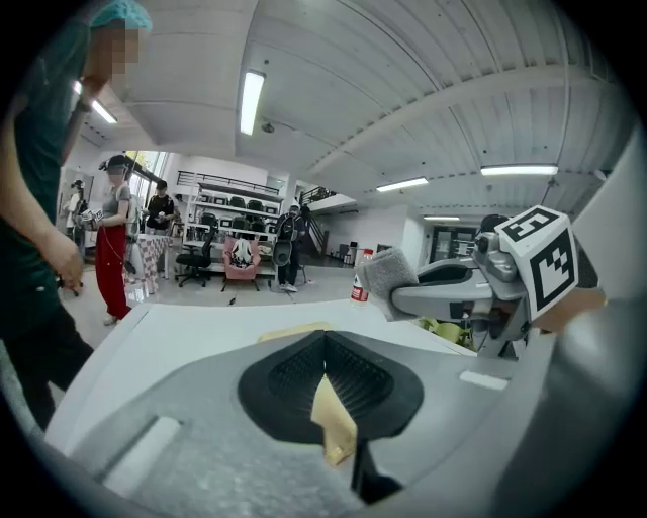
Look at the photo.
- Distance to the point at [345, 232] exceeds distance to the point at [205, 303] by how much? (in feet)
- around 14.8 ft
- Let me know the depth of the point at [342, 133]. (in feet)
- around 7.2 ft
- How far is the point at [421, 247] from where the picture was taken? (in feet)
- around 16.9 ft
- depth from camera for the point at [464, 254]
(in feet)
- around 14.7 ft
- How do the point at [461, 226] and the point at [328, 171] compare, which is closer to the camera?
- the point at [328, 171]
